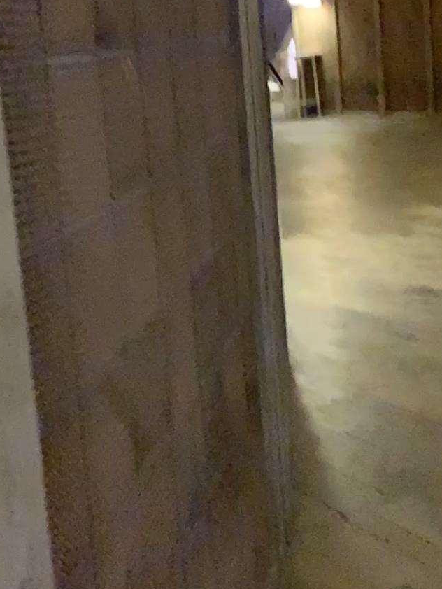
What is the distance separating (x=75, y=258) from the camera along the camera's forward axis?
5.68ft

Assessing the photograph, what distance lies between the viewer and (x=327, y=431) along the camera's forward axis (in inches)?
168

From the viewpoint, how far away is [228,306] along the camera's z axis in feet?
9.49

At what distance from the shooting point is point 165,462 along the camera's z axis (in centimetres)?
223

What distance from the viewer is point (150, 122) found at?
2.19 metres

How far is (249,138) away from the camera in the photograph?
3140mm

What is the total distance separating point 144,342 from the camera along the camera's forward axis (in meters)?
2.12

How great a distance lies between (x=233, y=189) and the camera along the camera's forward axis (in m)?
2.99

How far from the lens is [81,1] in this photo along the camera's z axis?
1775 millimetres
